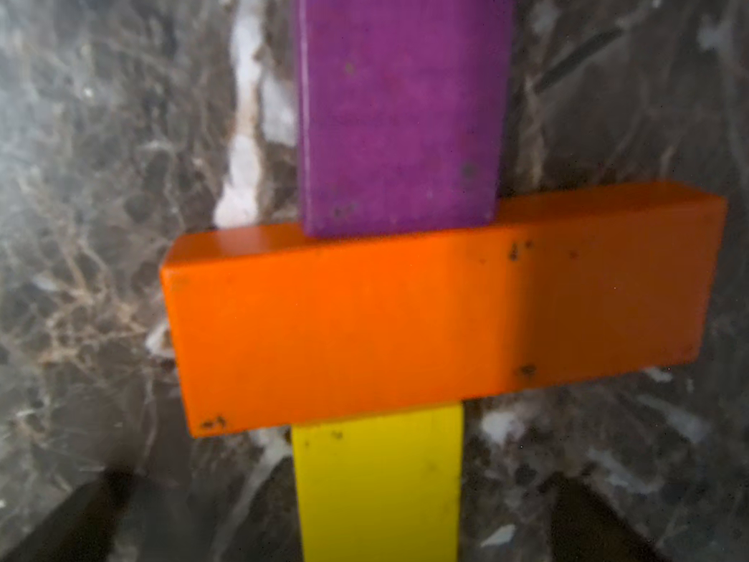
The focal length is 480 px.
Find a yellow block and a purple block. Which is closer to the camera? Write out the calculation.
Yellow block: at (376, 527), depth ≈ 8.8 cm
Purple block: at (401, 14), depth ≈ 6.2 cm
Depths: 6.2 < 8.8
Answer: purple block
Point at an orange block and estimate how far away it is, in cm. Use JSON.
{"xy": [444, 305], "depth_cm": 7.5}
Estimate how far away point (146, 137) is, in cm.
7.6
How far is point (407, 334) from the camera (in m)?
0.076
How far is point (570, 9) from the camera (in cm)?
7.8
